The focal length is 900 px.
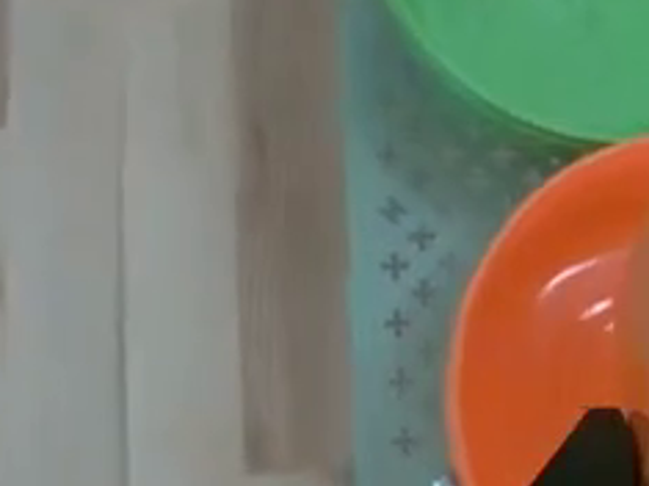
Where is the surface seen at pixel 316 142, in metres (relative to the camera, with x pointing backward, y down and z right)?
(-0.400, -0.043, -0.002)

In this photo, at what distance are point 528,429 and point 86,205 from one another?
24.5cm

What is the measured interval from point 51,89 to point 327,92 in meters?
0.109

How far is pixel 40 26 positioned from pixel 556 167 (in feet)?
0.804

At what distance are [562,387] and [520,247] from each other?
3.5 cm

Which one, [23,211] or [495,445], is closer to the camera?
[495,445]

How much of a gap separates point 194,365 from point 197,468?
0.040 meters

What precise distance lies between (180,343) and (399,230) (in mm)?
155

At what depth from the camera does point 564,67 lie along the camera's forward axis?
0.253 meters

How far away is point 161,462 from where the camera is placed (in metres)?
0.370

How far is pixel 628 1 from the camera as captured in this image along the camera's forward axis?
0.843ft

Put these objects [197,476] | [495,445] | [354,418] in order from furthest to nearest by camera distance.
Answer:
[197,476]
[354,418]
[495,445]

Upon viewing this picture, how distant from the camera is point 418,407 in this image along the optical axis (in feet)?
0.793

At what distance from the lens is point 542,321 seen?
0.205 meters

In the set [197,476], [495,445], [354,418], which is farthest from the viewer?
[197,476]

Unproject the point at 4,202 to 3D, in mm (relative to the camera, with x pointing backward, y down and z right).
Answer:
(-394, -15, -121)

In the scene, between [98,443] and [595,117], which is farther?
[98,443]

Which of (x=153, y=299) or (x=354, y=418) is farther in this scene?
(x=153, y=299)

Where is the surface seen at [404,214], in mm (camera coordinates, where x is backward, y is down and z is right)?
(-253, -8, 23)

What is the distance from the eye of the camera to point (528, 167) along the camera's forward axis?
25.7cm

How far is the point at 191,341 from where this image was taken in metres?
0.381

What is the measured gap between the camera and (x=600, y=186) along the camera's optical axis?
20.5 cm

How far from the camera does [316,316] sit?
1.255ft
